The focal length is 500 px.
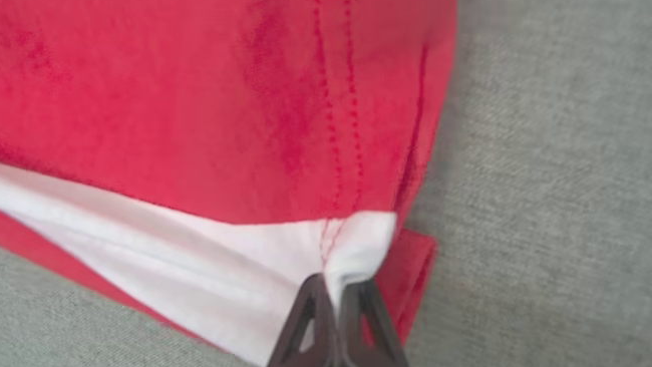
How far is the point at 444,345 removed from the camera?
0.336 feet

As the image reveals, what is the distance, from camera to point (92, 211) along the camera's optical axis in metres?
0.141

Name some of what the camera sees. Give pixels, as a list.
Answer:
- garment (141, 41)

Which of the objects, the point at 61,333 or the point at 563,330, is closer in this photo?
the point at 563,330

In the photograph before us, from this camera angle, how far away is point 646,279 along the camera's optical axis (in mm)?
87

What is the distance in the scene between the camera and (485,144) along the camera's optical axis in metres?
0.098

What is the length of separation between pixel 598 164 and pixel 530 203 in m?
0.013

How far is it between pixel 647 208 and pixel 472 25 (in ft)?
0.153

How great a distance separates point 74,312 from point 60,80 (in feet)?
0.234

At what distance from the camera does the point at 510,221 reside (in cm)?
9.6

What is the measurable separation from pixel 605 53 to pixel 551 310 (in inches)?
1.90

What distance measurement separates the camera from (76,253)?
14.5cm

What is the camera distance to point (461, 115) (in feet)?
0.330

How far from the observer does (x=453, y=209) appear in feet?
0.332

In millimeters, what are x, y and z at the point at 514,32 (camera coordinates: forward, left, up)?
(96, -35, 28)

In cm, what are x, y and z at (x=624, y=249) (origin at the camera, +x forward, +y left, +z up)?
(8.8, -5.4, -1.2)
